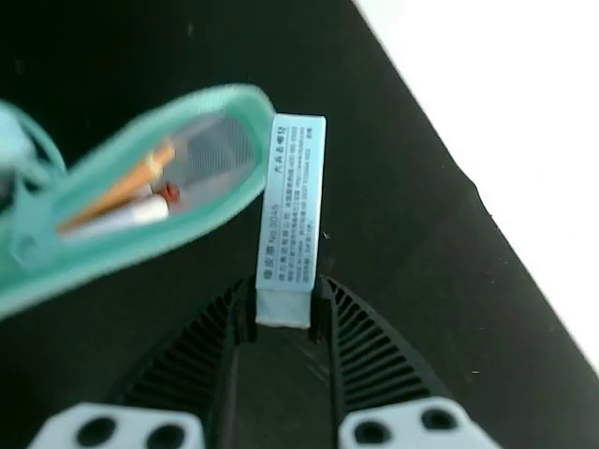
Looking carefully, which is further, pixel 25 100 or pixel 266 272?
pixel 25 100

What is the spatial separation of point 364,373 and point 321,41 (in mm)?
429

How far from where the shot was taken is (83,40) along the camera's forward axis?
0.350m

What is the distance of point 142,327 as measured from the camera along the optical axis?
332 mm

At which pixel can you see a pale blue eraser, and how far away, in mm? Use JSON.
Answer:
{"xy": [291, 200], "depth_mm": 135}

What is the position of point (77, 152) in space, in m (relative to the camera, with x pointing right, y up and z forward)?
(-0.167, 0.051, 0.325)

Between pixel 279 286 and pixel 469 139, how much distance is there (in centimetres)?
43.9

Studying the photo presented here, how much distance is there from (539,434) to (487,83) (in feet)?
1.236

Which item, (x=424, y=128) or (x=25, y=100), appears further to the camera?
(x=424, y=128)

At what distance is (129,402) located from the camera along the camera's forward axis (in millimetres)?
81

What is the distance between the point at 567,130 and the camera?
42.8 cm

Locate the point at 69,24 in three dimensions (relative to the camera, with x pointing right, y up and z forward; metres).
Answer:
(-0.184, 0.157, 0.345)

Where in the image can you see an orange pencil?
(117, 187)

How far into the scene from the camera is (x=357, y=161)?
0.440 m

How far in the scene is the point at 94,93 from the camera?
34.5 cm

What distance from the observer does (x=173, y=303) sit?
347 millimetres

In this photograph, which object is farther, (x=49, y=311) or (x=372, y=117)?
(x=372, y=117)

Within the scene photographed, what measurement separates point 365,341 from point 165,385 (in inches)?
1.82

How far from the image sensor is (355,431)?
0.075 m
